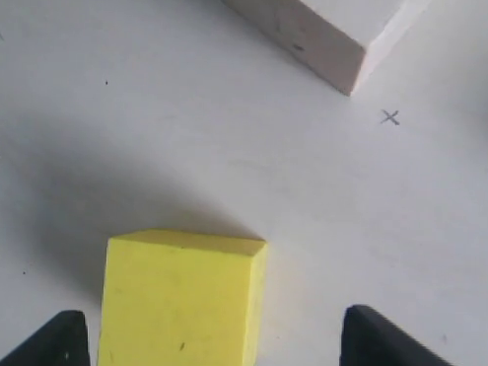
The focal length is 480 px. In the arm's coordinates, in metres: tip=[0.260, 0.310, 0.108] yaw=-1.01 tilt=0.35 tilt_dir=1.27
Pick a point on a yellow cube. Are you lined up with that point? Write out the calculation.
Yellow cube: pixel (181, 314)
Going straight down, the gripper lands at: (250, 281)
Error right in the picture ≈ -0.027 m
Error up in the picture ≈ -0.015 m
Picture right, in the arm's axes = (cos(yaw), sin(yaw)) = (cos(-1.01), sin(-1.01)) = (0.532, -0.847)
Picture up, in the arm's axes = (-sin(yaw), cos(yaw)) = (0.847, 0.532)
Move = error right × picture right + error up × picture up = -0.027 × (0.532, -0.847) + (-0.015) × (0.847, 0.532) = (-0.027, 0.015) m
New position = tip + move = (0.260, 0.310) + (-0.027, 0.015) = (0.233, 0.325) m
Length of the move = √((-0.027)² + 0.015²) = 0.031 m
Lined up (within 0.02 m)? 0.031 ≥ 0.02, so no
